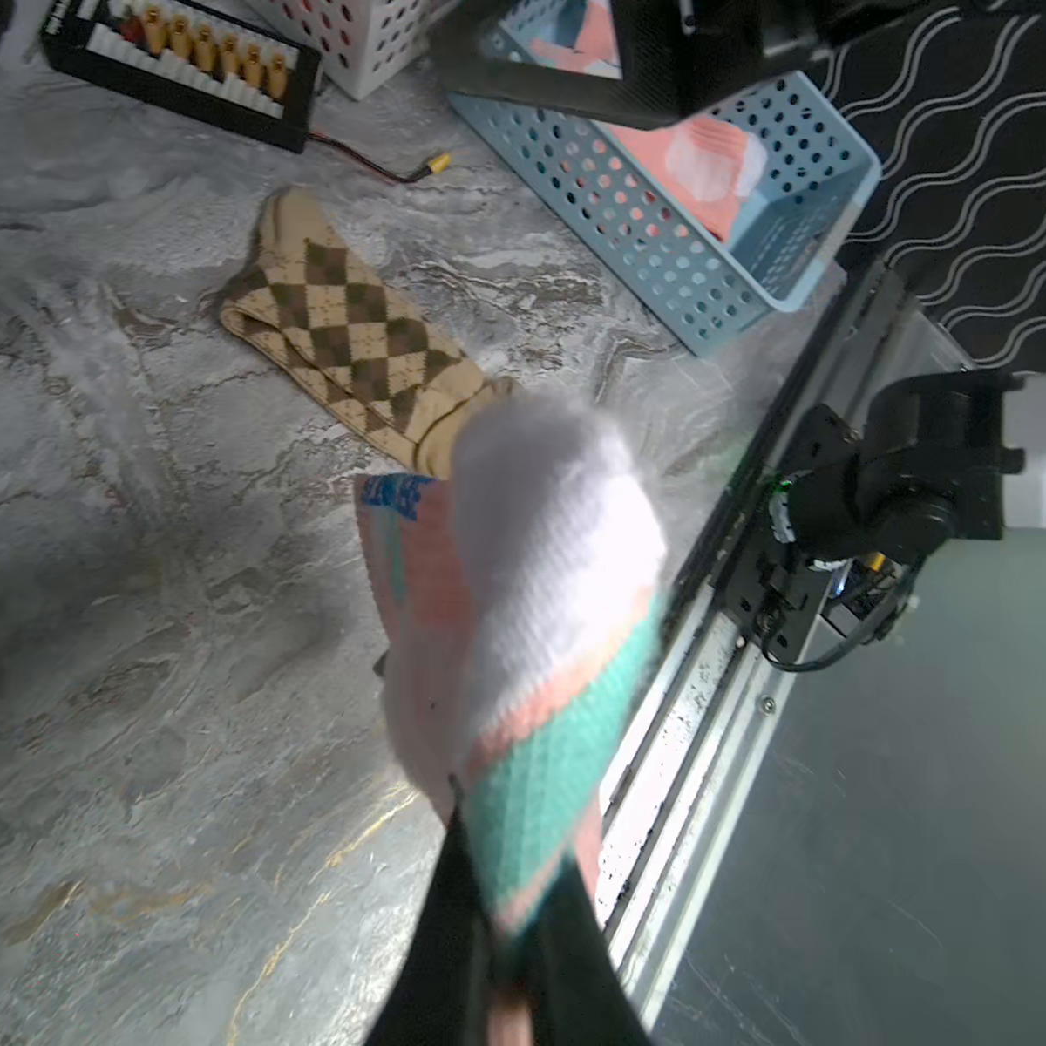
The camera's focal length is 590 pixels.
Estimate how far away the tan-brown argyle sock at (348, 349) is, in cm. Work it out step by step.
True span ≈ 8.2 cm
Edge pixels: (312, 395), (397, 291)
Span in the image = √((397 - 312)² + (395 - 291)²) = 134 px
Distance from the camera = focal length × true span / span in the image = 590 × 8.2 / 134 = 36.1 cm
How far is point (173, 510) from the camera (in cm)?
30.0
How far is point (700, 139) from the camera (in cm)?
43.6
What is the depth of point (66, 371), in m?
0.299
